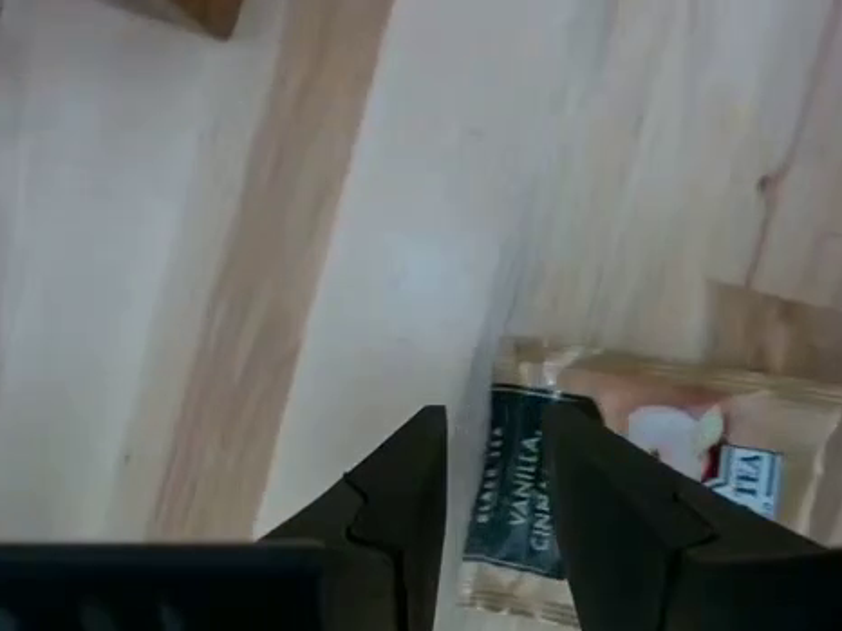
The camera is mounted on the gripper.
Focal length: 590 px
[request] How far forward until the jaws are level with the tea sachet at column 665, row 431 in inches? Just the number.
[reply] 0.7
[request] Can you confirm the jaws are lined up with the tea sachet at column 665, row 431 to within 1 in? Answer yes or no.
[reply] no
